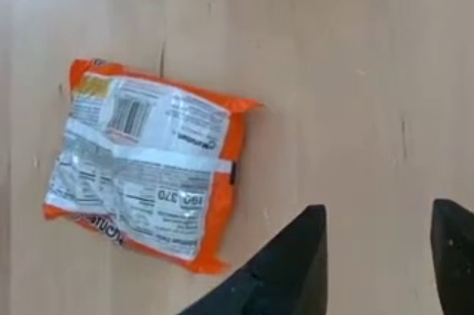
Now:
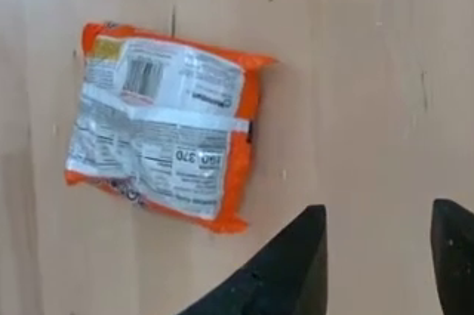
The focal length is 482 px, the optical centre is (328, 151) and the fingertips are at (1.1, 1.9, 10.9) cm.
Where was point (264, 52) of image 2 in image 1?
[250, 96]
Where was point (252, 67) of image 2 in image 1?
[238, 110]
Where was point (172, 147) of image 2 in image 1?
[154, 186]
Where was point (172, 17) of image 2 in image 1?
[161, 57]
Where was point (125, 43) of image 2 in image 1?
[112, 81]
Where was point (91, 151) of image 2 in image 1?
[72, 186]
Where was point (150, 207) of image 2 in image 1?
[129, 245]
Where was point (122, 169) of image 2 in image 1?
[102, 205]
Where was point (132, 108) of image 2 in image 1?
[116, 146]
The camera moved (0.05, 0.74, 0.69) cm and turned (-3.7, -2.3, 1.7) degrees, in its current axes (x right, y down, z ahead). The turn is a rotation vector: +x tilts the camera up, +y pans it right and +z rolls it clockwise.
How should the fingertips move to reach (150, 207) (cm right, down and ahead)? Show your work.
Same point in image 1: (129, 245)
Lens distortion: small
With the camera's turn undone = (129, 245) rotated by (3.7, 2.3, -1.7) degrees = (156, 217)
Parallax in y = 217 − 207 = 10 px
Pixels from centre = 217 − 151 = 66 px
Depth = (focal length × move down − pixels from centre × move ahead) / parallax = (482 × 0.74 − 66 × 0.69) / 10 = (356.68 − 45.54) / 10 = 311.14 / 10 = 31.1 cm
Right of the camera = (x − centre x) × depth / focal length = (150 − 328) × 31.1 / 482 = -11.5 cm
Down from the camera = (y − centre y) × depth / focal length = (207 − 151) × 31.1 / 482 = 3.6 cm
Offset = (right, down, depth) − fingertips = (-11.5, 3.6, 31.1) − (1.1, 1.9, 10.9) = (-12.6, 1.7, 20.2) cm
Between the fingers? no
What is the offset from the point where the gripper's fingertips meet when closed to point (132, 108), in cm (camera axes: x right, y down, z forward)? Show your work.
Same point in image 1: (116, 146)
Lens distortion: small
With the camera's turn undone = (116, 146) rotated by (3.7, 2.3, -1.7) degrees = (138, 121)
Parallax in y = 121 − 108 = 13 px
Pixels from centre = 121 − 151 = -30 px
Depth = (focal length × move down − pixels from centre × move ahead) / parallax = (482 × 0.74 − (-30) × 0.69) / 13 = (356.68 − (-20.7)) / 13 = 377.38 / 13 = 29.0 cm
Right of the camera = (x − centre x) × depth / focal length = (132 − 328) × 29.0 / 482 = -11.8 cm
Down from the camera = (y − centre y) × depth / focal length = (108 − 151) × 29.0 / 482 = -2.6 cm
Offset = (right, down, depth) − fingertips = (-11.8, -2.6, 29.0) − (1.1, 1.9, 10.9) = (-12.9, -4.5, 18.1) cm
Between the fingers? no
